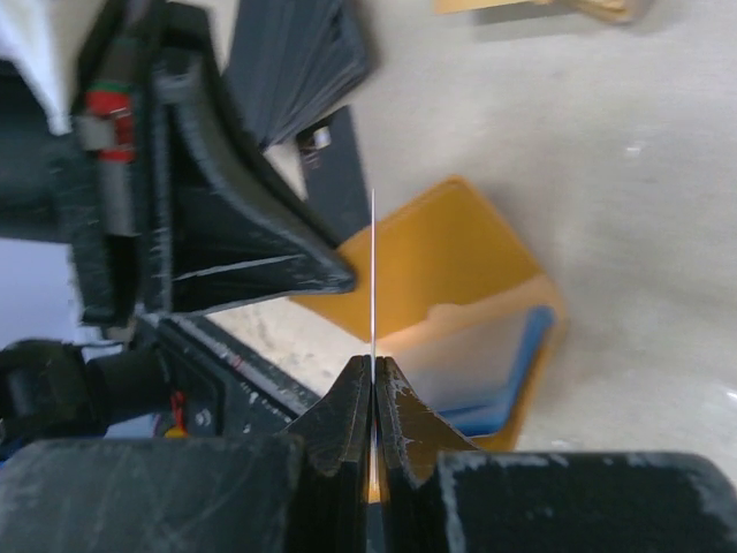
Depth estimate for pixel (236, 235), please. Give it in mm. approximately 181 mm
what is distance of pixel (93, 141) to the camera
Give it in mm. approximately 125 mm
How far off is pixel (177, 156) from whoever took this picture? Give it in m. approximately 0.149 m
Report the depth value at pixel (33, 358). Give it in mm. approximately 388 mm
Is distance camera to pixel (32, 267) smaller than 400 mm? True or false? false
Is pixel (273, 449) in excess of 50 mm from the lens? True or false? false
